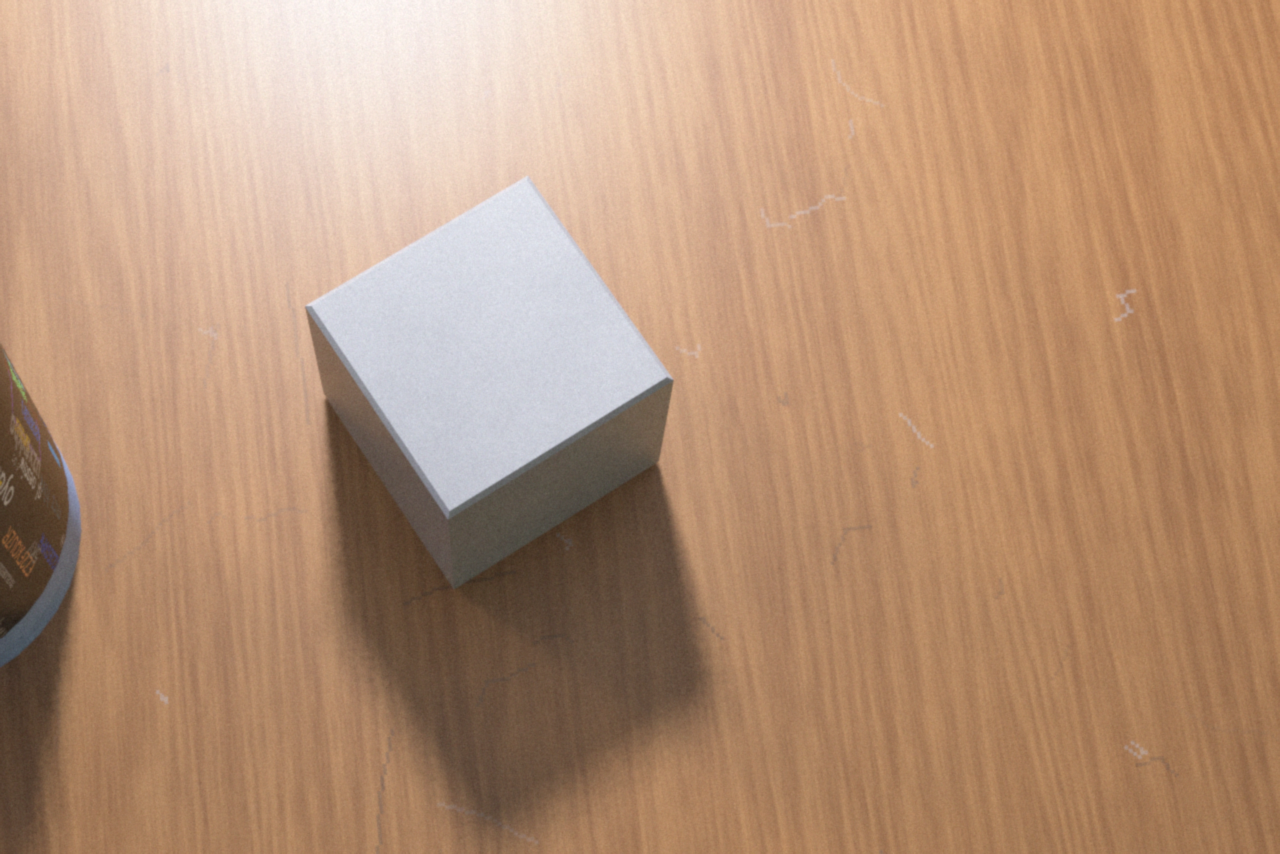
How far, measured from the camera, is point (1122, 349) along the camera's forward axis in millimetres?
517

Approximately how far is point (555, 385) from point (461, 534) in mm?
34

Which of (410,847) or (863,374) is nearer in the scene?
(410,847)

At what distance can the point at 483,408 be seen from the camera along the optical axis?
45.1 centimetres

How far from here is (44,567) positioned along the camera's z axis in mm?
466

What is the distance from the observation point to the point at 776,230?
52.2 cm

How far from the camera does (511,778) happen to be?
0.48 meters

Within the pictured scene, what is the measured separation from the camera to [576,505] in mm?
492

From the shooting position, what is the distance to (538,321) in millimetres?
458

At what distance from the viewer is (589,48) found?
1.752ft

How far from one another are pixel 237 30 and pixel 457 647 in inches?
5.82

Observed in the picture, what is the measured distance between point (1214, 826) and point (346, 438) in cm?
19.3

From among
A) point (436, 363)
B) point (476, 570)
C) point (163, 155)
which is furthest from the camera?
point (163, 155)

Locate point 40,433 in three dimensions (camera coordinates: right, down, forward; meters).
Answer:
(-0.112, 0.001, 0.452)

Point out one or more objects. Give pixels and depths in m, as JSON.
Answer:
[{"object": "block", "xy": [491, 380], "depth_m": 0.453}]

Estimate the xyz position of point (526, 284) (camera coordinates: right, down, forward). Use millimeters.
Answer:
(-22, -27, 460)

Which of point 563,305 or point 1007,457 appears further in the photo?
point 1007,457
